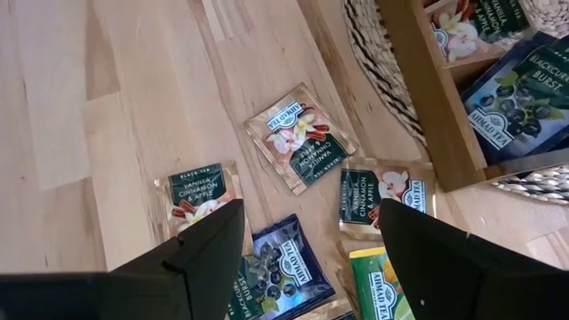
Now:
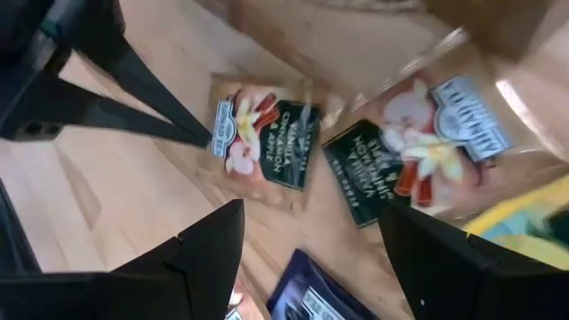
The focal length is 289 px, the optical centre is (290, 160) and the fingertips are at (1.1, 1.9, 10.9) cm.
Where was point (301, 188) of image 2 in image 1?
[308, 185]
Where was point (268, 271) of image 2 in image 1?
[260, 215]
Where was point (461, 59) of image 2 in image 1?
[427, 175]
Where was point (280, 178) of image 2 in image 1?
[298, 170]
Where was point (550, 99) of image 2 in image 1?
[446, 215]
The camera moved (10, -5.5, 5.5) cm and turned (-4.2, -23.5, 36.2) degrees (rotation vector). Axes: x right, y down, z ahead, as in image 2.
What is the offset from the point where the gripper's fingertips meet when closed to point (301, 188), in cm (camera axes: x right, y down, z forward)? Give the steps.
Match in image 1: (308, 185)
Lens distortion: small
Corrected for the turn = (308, 185) rotated by (4.2, 23.5, -36.2) degrees = (435, 110)
Shift in x = 435 - 301 = 134 px
Pixels from centre = 435 - 290 = 145 px
Depth = (focal length × move right - pixels from centre × move ahead) / shift = (289 × 10 - 145 × 5.5) / 134 = (2890 - 797.5) / 134 = 2092.5 / 134 = 15.6 cm
Right of the camera = (x - centre x) × depth / focal length = (301 - 290) × 15.6 / 289 = 0.6 cm
Down from the camera = (y - centre y) × depth / focal length = (188 - 160) × 15.6 / 289 = 1.5 cm
From the fingertips = (right, down, depth) - fingertips = (0.6, 1.5, 15.6) - (1.1, 1.9, 10.9) = (-0.5, -0.4, 4.7) cm
Between the fingers? no
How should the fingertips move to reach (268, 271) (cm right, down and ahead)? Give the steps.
Match in image 1: (260, 215)
Lens distortion: small
Corrected for the turn = (260, 215) rotated by (4.2, 23.5, -36.2) degrees = (408, 167)
Shift in x = 408 - 268 = 140 px
Pixels from centre = 408 - 290 = 118 px
Depth = (focal length × move right - pixels from centre × move ahead) / shift = (289 × 10 - 118 × 5.5) / 140 = (2890 - 649) / 140 = 2241 / 140 = 16.0 cm
Right of the camera = (x - centre x) × depth / focal length = (268 - 290) × 16.0 / 289 = -1.2 cm
Down from the camera = (y - centre y) × depth / focal length = (271 - 160) × 16.0 / 289 = 6.1 cm
From the fingertips = (right, down, depth) - fingertips = (-1.2, 6.1, 16.0) - (1.1, 1.9, 10.9) = (-2.3, 4.2, 5.1) cm
Between the fingers? no
